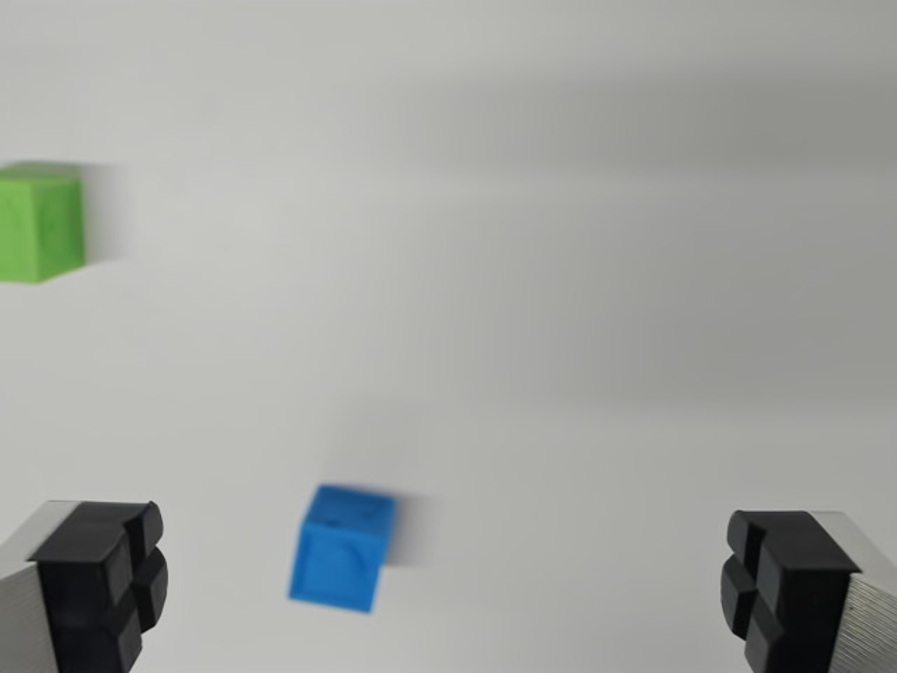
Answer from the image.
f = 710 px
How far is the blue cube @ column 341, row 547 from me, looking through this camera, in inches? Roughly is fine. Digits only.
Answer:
17
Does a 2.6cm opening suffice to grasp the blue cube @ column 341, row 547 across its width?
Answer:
nope
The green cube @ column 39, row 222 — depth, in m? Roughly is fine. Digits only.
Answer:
0.39
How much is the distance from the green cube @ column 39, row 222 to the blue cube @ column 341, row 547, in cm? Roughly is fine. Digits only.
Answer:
25
